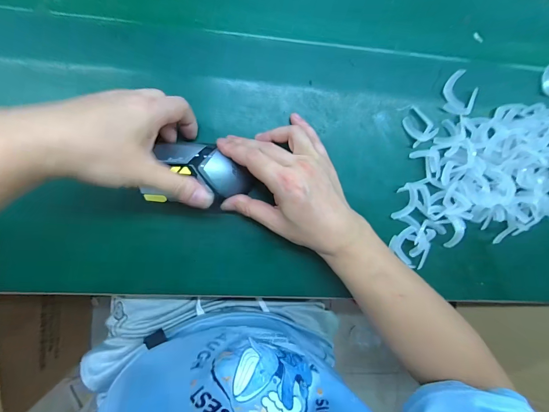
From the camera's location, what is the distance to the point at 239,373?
0.885ft

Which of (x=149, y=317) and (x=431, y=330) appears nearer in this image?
(x=431, y=330)

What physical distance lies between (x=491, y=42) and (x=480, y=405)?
0.416 metres

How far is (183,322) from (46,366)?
0.686 metres

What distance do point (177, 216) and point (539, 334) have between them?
615 millimetres

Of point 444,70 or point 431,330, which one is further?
point 444,70

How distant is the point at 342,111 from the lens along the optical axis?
32.4cm

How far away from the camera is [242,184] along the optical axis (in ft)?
1.023

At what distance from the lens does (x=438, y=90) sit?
329mm

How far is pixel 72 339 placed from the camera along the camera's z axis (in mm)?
880

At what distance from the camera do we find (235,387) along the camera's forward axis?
0.260 metres

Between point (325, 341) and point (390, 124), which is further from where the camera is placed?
point (325, 341)

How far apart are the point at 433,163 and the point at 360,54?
16.0 centimetres

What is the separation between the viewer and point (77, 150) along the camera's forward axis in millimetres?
194

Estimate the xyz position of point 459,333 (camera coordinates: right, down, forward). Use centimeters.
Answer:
(19.5, 13.4, 28.7)

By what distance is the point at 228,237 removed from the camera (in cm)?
32.2

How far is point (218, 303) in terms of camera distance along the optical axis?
41.8 cm

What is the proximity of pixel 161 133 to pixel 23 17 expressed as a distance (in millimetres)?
198

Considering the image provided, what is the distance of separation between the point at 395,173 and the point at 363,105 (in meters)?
0.092

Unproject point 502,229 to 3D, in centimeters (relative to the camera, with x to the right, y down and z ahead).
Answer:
(29.2, 3.0, 34.4)

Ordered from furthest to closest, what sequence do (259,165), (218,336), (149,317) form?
1. (149,317)
2. (218,336)
3. (259,165)

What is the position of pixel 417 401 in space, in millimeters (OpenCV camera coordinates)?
(143, 193, 274)

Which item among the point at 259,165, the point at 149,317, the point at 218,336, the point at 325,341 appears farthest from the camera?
the point at 325,341
